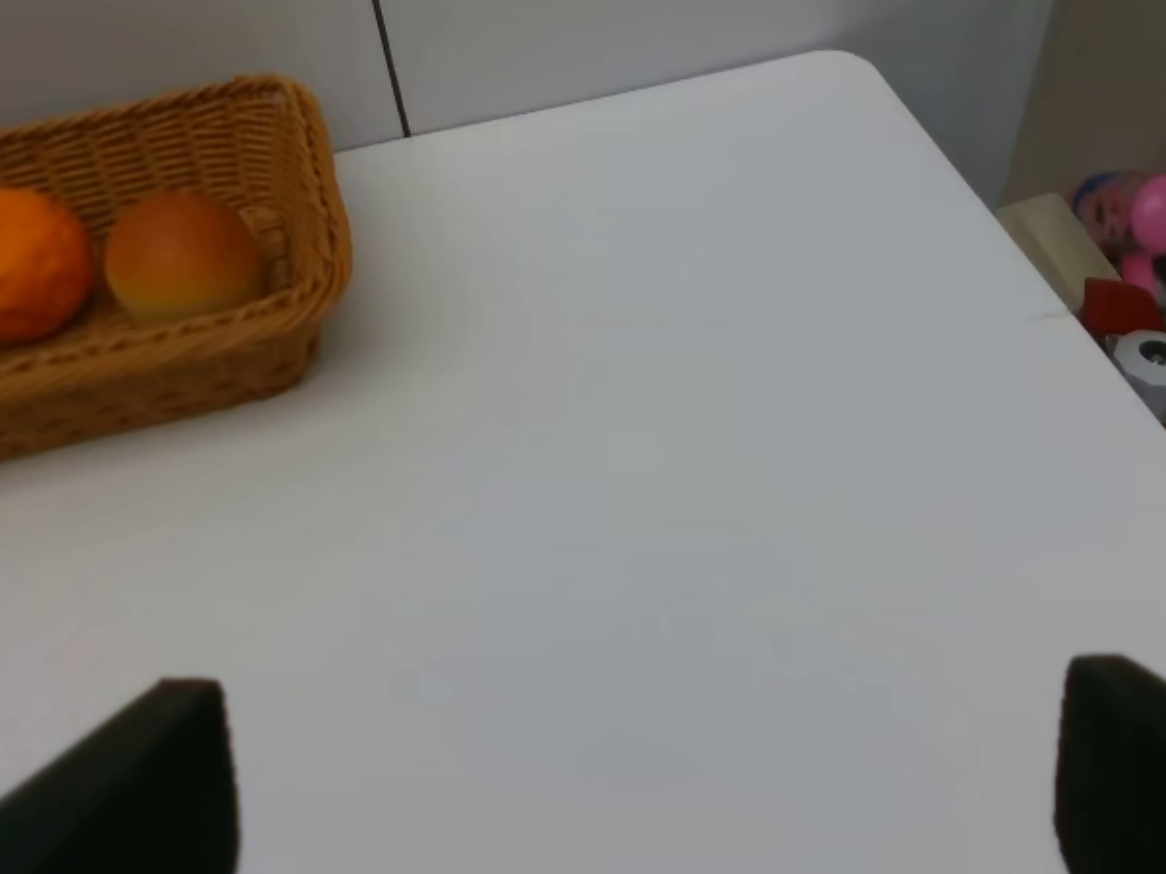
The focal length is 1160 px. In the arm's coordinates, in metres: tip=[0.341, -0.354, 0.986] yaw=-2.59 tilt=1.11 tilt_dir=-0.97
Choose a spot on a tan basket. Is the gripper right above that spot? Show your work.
Tan basket: at (277, 326)
Going straight down, the gripper lands: below the image
Offset right in the image ≈ -0.158 m
Offset up in the image ≈ 0.295 m
Image right, in the arm's axes = (cos(yaw), sin(yaw)) = (cos(-2.59), sin(-2.59)) = (-0.852, -0.524)
Image up, in the arm's axes = (-sin(yaw), cos(yaw)) = (0.524, -0.852)
Move = offset right · image right + offset up · image up = -0.158 · (-0.852, -0.524) + 0.295 · (0.524, -0.852) = (0.289, -0.169) m
Target = tip + move = (0.341, -0.354) + (0.289, -0.169) = (0.630, -0.523) m
Length of the move = √(0.289² + (-0.169)²) = 0.335 m
Lined up (within 0.02 m)? 0.335 ≥ 0.02, so no
